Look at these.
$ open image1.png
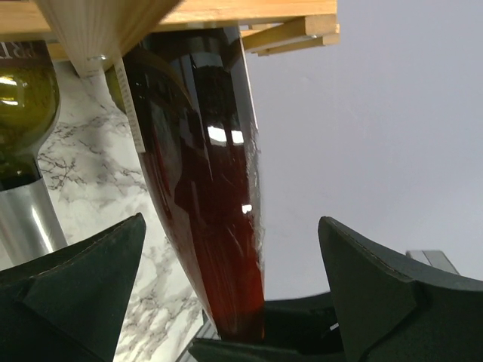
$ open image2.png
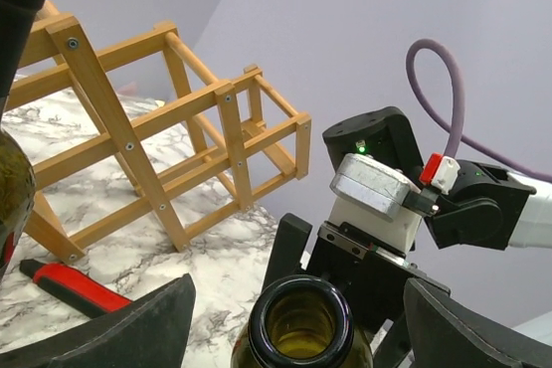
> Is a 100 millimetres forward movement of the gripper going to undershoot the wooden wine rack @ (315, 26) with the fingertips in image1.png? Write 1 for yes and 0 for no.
0
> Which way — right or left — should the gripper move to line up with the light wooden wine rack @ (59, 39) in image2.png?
left
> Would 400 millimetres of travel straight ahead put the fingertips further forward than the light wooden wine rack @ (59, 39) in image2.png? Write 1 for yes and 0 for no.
1
